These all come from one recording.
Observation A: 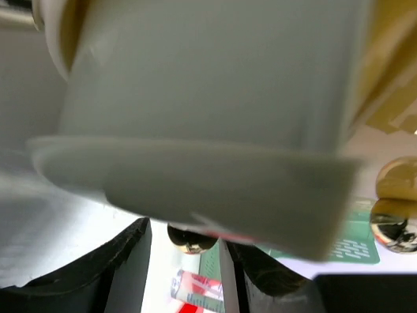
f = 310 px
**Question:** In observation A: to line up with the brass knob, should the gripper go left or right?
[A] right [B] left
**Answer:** [A] right

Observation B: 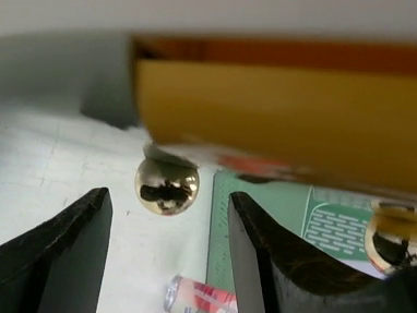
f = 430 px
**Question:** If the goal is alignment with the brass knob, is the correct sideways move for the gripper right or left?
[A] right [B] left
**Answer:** [A] right

